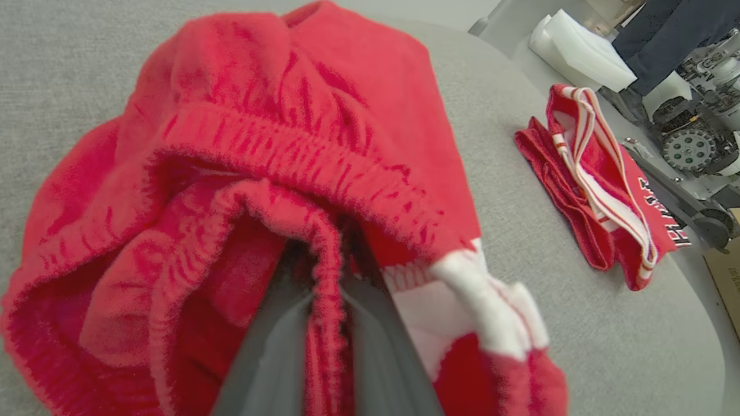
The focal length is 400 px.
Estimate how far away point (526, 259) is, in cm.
26.4
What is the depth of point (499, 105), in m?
0.391
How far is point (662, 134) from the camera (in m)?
1.954
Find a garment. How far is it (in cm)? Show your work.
Pixel: (628, 233)
Edges: (547, 110), (652, 271)
Size in pixels = sqrt((652 - 547)^2 + (271 - 110)^2) = 192 px
Real size: about 14.8 cm
Depth = focal length * real size / size in pixels = 400 * 14.8 / 192 = 30.8 cm
